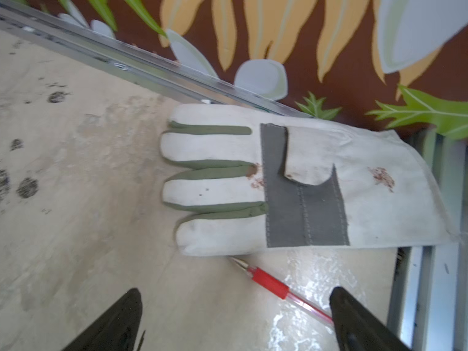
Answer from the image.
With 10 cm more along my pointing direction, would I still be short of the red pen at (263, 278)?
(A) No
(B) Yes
A

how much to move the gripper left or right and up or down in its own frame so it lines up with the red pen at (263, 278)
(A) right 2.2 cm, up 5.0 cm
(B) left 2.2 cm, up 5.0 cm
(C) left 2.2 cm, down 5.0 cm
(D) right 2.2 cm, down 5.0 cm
D

